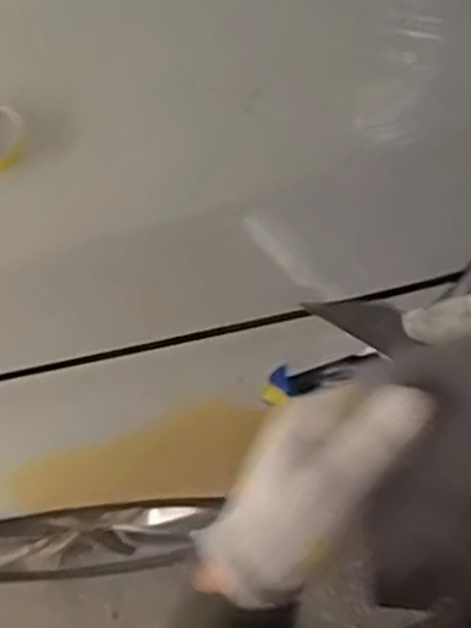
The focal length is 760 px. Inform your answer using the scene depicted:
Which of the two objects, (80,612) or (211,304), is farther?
(80,612)

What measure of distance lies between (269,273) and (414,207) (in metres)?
0.26

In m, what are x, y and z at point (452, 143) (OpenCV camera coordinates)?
(0.261, -0.206, 0.922)

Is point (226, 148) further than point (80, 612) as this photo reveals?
No

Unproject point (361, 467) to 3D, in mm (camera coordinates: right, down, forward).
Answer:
(57, 69, 361)

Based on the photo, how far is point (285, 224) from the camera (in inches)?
44.23

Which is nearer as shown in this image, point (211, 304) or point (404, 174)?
point (404, 174)

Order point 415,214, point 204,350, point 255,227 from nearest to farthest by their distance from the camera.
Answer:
point 204,350 → point 415,214 → point 255,227

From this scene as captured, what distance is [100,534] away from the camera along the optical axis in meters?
1.31

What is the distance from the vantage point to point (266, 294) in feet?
3.86

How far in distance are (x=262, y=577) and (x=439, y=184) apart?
70.5cm

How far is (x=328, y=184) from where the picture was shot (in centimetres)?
105.5

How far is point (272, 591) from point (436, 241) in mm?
731

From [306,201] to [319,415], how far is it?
2.424 feet

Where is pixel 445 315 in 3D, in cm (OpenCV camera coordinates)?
(13.2, 0.0, 49.1)

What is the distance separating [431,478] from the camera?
385mm

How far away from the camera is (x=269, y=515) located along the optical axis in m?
0.37

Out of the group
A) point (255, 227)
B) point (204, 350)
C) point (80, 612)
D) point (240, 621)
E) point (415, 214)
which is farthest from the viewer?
point (80, 612)

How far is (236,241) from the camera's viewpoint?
114.6 centimetres

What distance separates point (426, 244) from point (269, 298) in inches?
10.25

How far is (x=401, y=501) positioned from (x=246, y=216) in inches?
30.38

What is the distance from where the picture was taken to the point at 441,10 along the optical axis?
1.56 meters

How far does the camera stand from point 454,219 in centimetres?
98.1
